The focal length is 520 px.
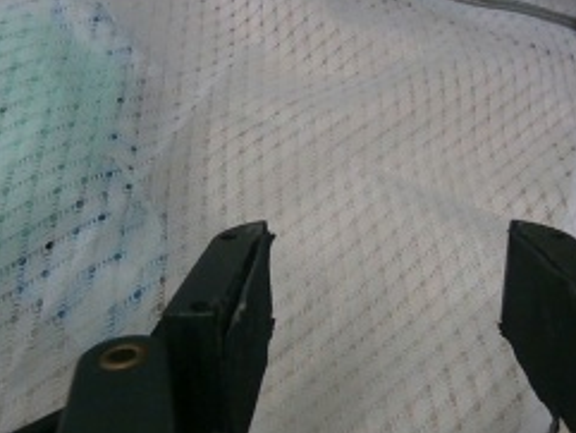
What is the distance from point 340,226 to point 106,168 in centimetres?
7.5

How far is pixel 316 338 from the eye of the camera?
0.150 metres

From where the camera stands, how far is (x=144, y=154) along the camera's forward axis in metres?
0.178

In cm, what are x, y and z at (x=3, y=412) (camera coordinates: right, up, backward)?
(-7.4, -5.1, -14.3)

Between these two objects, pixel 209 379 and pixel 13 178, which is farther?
pixel 13 178

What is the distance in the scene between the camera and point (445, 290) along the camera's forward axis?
156 mm

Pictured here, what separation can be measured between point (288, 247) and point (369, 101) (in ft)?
0.231

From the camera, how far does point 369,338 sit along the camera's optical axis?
150 mm

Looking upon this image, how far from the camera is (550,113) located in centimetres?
19.8

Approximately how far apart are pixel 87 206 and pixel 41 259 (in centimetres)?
1.9

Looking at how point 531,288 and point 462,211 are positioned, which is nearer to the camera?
point 531,288

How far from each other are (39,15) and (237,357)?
0.158 m

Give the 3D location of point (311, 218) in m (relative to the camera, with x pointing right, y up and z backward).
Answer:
(0.008, -0.001, -0.168)

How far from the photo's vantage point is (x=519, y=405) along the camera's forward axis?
0.139 meters

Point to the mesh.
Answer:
(381, 116)

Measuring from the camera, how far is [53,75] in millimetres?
174

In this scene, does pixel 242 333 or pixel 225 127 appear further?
pixel 225 127

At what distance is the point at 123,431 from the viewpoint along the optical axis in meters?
0.056
